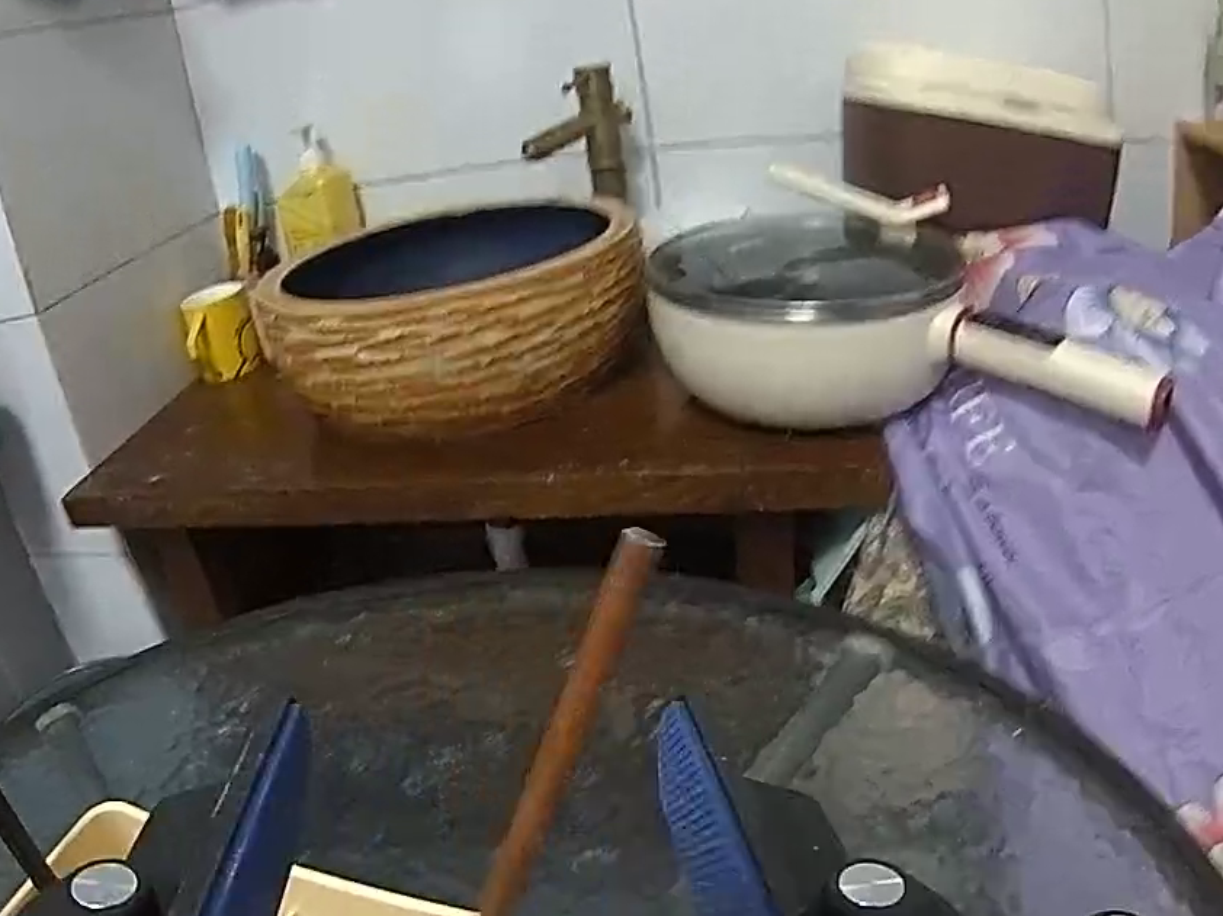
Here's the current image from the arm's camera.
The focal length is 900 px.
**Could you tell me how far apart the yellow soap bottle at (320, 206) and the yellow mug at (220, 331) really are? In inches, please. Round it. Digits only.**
8

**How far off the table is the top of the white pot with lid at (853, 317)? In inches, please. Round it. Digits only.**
6

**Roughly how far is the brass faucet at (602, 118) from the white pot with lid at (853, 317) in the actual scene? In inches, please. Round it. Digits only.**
17

